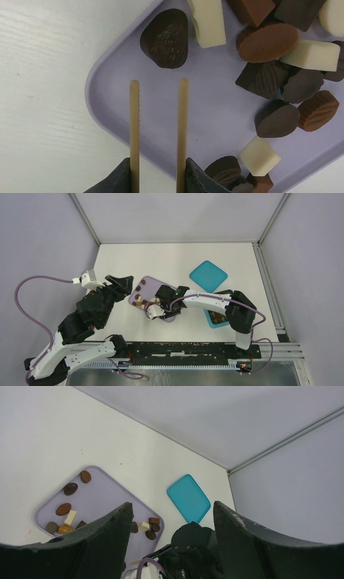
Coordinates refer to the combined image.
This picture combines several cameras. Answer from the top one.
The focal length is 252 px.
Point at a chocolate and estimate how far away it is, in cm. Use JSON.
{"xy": [165, 37], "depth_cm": 14.3}
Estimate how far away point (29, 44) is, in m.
0.147
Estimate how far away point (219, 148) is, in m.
0.220
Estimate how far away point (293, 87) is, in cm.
17.5
